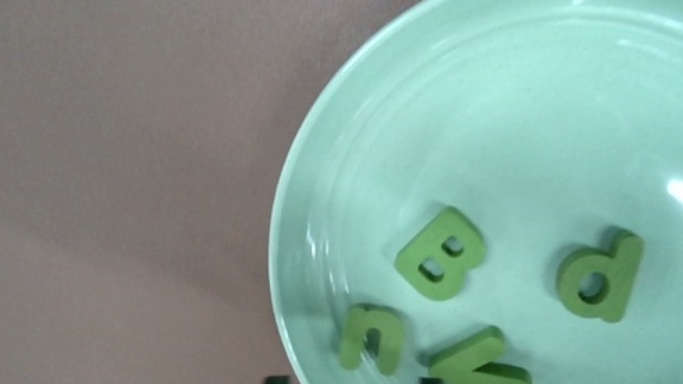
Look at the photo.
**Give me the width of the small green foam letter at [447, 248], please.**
0.031 m

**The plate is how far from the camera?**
0.181 m

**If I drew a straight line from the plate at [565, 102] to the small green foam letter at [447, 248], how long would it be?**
0.065 m

